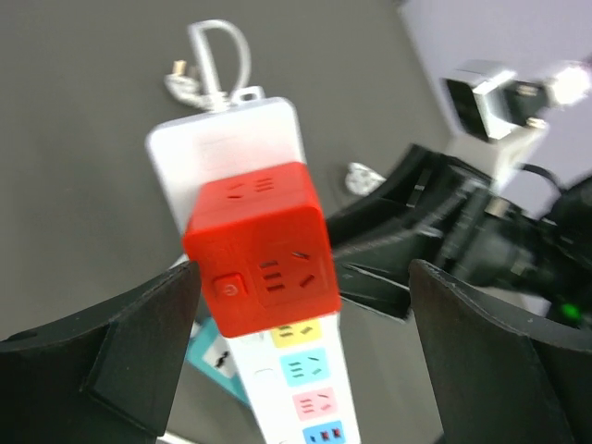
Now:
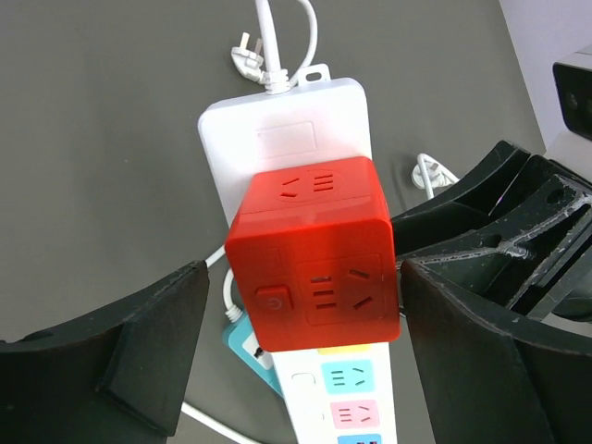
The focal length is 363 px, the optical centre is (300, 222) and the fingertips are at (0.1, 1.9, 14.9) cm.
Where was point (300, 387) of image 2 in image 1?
[263, 383]
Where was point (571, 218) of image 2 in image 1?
[467, 200]
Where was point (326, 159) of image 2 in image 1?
[265, 166]
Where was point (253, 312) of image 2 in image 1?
[213, 301]
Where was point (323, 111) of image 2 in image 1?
[259, 125]
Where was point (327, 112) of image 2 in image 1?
[263, 124]
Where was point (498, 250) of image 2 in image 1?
[415, 231]
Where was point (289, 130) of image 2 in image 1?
[230, 143]
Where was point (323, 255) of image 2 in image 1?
[268, 242]
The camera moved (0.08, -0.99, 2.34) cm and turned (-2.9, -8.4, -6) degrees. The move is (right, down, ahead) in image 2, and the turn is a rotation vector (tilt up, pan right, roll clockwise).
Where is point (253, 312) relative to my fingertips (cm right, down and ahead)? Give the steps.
Match in image 1: (213, 301)
Lens distortion: small
Without the rotation = (213, 301) rotated by (2.9, 8.4, 6) degrees = (262, 274)
Disparity in y = 274 - 312 = -38 px
Pixels from centre = 274 - 222 = 52 px
Depth = (focal length × move down - pixels from centre × move ahead) / disparity = (363 × (-0.99) - 52 × 2.34) / (-38) = (-359.37 - 121.68) / (-38) = -481.05 / (-38) = 12.7 cm
Right of the camera = (x - centre x) × depth / focal length = (253 - 300) × 12.7 / 363 = -1.6 cm
Down from the camera = (y - centre y) × depth / focal length = (312 - 222) × 12.7 / 363 = 3.1 cm
Offset = (right, down, depth) - fingertips = (-1.6, 3.1, 12.7) - (0.1, 1.9, 14.9) = (-1.7, 1.2, -2.2) cm
Would closing now pinch that exact spot? yes
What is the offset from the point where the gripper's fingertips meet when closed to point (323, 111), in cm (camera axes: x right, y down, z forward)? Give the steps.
Match in image 1: (259, 125)
Lens distortion: small
Without the rotation = (259, 125) rotated by (2.9, 8.4, 6) degrees = (324, 104)
Disparity in y = 104 - 111 = -7 px, too small to triangulate
Depth ≈ 15.5 cm
Right of the camera = (x - centre x) × depth / focal length = (323 - 300) × 15.5 / 363 = 1.0 cm
Down from the camera = (y - centre y) × depth / focal length = (111 - 222) × 15.5 / 363 = -4.7 cm
Offset = (right, down, depth) - fingertips = (1.0, -4.7, 15.5) - (0.1, 1.9, 14.9) = (0.9, -6.6, 0.6) cm
Would closing now pinch that exact spot? no
